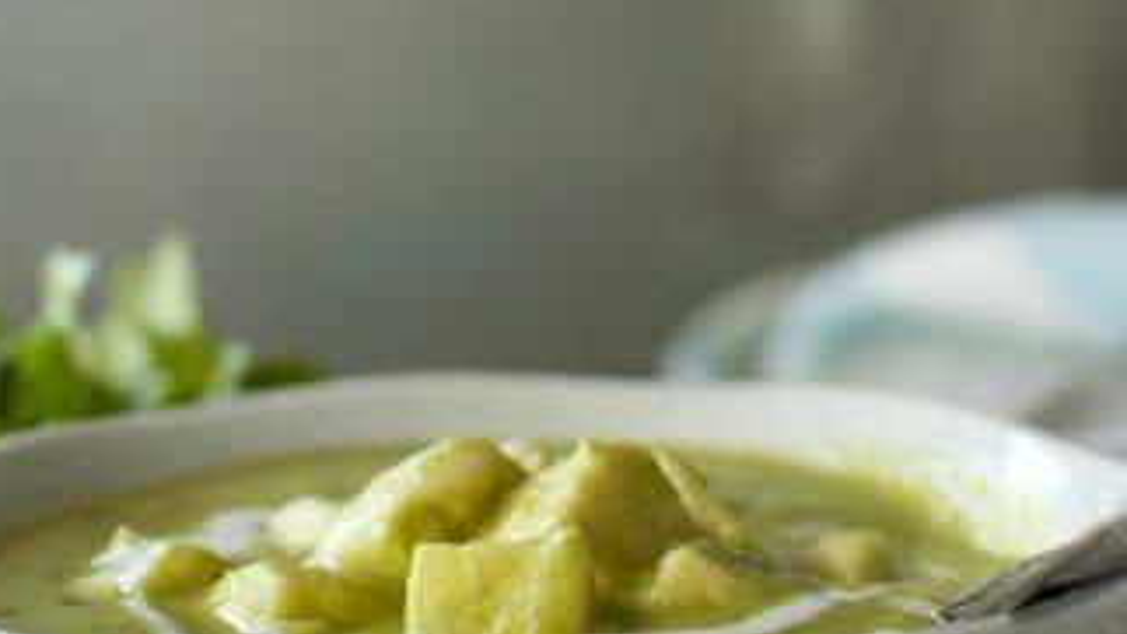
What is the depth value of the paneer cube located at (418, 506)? Roughly 0.470 m.
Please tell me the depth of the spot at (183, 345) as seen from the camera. About 0.620 m from the camera.
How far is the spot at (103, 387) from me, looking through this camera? Roughly 0.616 m.
